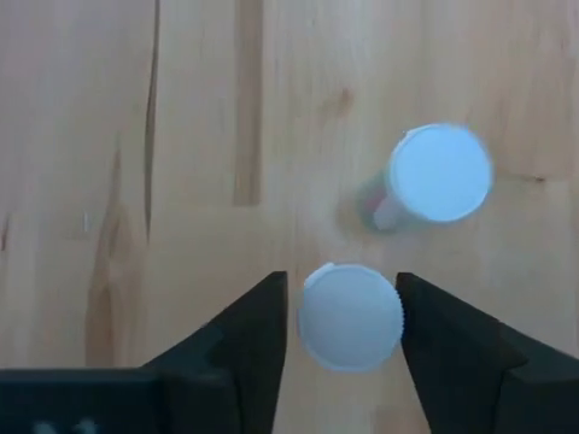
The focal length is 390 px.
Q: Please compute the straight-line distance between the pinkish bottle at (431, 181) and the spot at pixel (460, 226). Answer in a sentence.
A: The segment joining the pinkish bottle at (431, 181) and the spot at pixel (460, 226) has a length of 7.0 centimeters.
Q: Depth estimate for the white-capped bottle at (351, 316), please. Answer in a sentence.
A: The white-capped bottle at (351, 316) is at a depth of 9.4 centimeters.
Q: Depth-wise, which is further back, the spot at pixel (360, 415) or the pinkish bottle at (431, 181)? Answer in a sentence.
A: Looking at the spot at pixel (360, 415) and the pinkish bottle at (431, 181), the one further back is the spot at pixel (360, 415).
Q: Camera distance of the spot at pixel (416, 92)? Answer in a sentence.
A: Looking through the camera, the spot at pixel (416, 92) is about 16.3 centimeters away.
